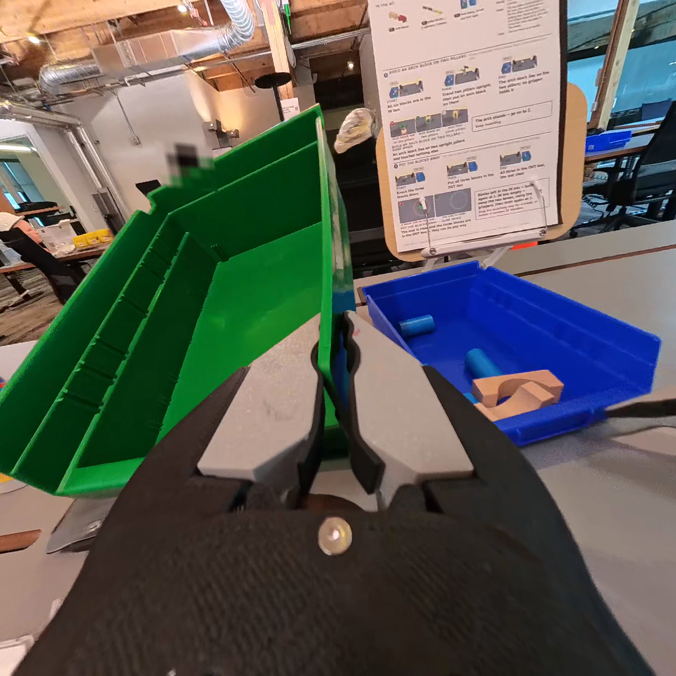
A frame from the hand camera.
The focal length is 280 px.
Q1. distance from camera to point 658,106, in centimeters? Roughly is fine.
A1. 397 cm from the camera.

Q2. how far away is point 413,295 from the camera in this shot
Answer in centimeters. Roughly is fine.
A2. I'd estimate 49 cm.

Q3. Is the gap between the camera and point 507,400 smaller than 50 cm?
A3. yes

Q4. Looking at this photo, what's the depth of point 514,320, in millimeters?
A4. The depth is 418 mm.

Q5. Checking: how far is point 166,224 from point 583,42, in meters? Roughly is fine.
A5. ~8.10 m

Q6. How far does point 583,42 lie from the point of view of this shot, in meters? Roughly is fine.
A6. 4.90 m or so.

